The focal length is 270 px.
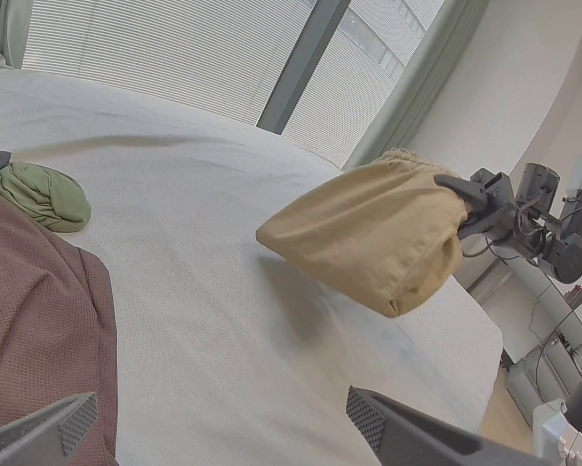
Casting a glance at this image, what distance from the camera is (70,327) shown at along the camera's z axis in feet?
0.508

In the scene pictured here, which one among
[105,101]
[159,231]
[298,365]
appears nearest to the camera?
[298,365]

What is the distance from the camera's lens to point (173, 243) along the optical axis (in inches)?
13.13

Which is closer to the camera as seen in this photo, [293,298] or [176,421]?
[176,421]

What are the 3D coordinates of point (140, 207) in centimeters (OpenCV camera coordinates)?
(-21.7, -4.2, 35.1)

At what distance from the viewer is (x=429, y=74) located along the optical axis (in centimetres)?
176.5

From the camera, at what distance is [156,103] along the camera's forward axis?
894 millimetres

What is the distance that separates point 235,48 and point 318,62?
464 millimetres

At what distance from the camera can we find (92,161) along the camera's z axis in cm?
37.0

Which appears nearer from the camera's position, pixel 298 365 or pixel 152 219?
pixel 298 365

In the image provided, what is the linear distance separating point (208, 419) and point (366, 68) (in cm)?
196.7

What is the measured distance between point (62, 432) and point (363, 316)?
46.3 cm

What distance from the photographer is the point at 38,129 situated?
0.352m

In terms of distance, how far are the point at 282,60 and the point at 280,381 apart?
1.615 metres

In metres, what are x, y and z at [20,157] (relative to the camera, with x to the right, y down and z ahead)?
(-0.400, -0.132, 0.271)

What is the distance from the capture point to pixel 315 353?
0.328 meters

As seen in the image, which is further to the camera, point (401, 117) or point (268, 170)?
point (401, 117)

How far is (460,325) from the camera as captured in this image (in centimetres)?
72.8

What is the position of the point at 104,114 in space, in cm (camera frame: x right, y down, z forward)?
(-46.0, -32.7, 55.8)

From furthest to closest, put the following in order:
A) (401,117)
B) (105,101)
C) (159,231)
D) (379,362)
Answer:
(401,117) → (105,101) → (379,362) → (159,231)

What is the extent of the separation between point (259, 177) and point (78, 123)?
46.3 cm

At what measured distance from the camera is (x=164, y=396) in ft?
0.595

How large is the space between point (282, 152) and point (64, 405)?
1.171 m
